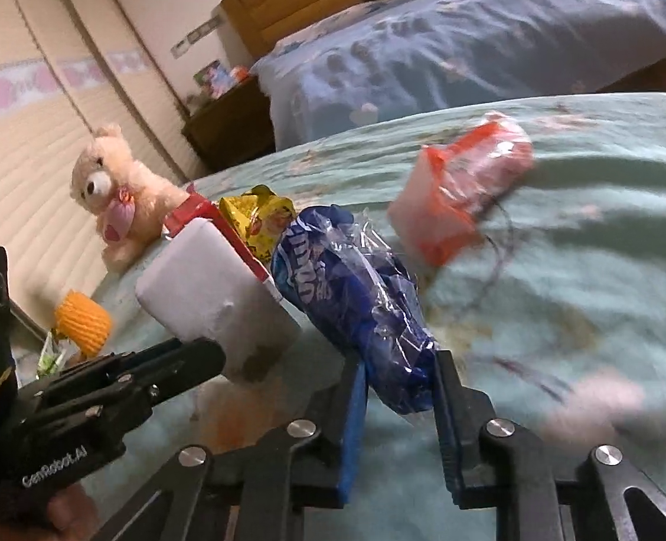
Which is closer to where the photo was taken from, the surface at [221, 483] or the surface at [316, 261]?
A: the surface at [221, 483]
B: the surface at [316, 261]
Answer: A: the surface at [221, 483]
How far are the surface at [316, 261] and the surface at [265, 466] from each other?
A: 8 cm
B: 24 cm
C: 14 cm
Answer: A: 8 cm
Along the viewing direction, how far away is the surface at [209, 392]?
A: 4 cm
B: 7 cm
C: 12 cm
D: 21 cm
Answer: D: 21 cm
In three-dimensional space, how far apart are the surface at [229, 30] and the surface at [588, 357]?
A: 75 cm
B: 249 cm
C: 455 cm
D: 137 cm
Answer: B: 249 cm
